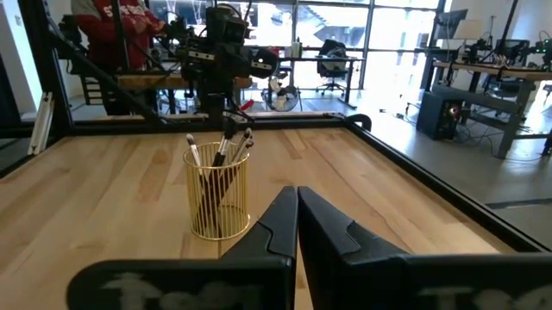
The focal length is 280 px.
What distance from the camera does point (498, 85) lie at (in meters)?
3.250

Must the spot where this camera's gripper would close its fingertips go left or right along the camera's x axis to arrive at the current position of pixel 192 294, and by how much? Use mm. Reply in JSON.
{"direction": "left", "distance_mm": 21}

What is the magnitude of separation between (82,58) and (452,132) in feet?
11.740

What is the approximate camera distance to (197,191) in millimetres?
330

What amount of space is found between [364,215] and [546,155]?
360.3 cm

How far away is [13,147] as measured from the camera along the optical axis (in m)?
0.593

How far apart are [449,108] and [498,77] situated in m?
0.526

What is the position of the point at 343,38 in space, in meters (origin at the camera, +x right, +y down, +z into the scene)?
(1.080, -1.779, 4.362)

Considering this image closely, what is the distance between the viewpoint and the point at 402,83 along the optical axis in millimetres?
4523

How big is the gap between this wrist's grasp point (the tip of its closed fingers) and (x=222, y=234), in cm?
26.7

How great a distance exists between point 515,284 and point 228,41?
0.600 m

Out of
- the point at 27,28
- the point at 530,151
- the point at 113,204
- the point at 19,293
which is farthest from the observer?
the point at 530,151

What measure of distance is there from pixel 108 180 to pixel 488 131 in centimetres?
393.9

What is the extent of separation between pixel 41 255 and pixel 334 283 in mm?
383

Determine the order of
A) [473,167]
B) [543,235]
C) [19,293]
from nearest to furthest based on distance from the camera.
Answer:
1. [19,293]
2. [543,235]
3. [473,167]

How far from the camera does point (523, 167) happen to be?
2.565 m

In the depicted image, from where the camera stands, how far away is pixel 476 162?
2642 millimetres

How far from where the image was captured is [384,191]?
469 mm

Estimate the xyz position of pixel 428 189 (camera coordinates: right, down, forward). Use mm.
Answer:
(262, 64, 475)

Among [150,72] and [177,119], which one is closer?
[177,119]

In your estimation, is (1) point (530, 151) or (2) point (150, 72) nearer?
(2) point (150, 72)

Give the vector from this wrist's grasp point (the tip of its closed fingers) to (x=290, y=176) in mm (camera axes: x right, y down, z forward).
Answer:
(18, 27, 402)

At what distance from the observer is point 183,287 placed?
34 millimetres

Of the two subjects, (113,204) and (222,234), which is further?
(113,204)

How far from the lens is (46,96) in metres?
0.619

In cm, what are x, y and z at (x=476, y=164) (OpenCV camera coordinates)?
(189.2, 12.0, 260.0)

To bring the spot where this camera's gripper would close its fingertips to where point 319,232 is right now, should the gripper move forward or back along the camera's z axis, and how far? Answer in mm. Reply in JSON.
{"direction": "back", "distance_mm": 35}
